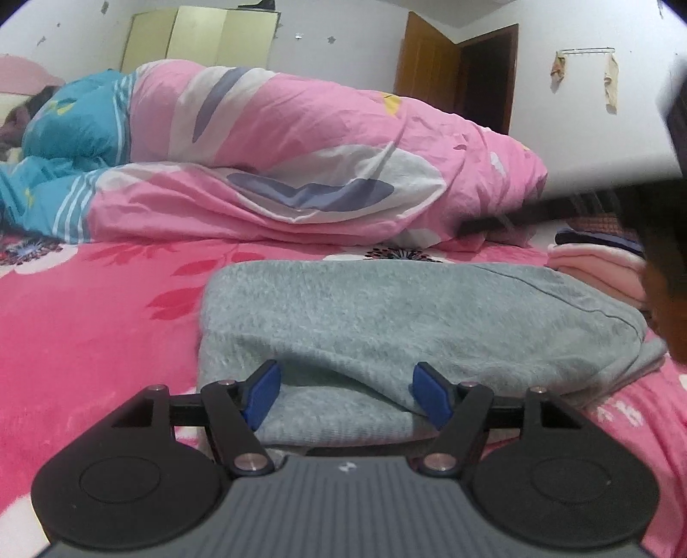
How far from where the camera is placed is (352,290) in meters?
0.276

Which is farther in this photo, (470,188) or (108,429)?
(470,188)

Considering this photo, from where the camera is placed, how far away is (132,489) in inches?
1.67

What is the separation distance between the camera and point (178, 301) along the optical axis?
0.876 feet

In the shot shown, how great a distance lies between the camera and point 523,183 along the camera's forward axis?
29.67 inches

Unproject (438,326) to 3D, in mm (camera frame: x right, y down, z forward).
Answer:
(78, 27, 260)

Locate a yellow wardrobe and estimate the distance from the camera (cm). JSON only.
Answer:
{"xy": [201, 38], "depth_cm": 140.7}

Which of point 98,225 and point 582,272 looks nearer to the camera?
point 98,225

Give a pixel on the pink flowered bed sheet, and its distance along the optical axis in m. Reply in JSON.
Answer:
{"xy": [86, 326], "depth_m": 0.197}

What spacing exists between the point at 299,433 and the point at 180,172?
0.465 meters

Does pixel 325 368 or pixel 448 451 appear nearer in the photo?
pixel 448 451

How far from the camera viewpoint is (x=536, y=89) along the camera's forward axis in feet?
4.725

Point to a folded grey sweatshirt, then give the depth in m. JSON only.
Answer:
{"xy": [408, 317], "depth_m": 0.260}

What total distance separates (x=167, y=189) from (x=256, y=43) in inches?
74.84

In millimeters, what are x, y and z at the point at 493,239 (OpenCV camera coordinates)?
(381, -139, 755)

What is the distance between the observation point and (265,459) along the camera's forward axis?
0.060 m

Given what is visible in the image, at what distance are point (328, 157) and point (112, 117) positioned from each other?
0.571m

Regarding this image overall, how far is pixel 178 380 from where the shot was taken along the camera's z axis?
0.171 meters

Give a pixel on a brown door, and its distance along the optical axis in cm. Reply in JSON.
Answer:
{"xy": [434, 64], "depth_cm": 200.7}

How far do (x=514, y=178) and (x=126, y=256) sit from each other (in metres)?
0.880

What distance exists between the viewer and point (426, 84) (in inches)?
81.25
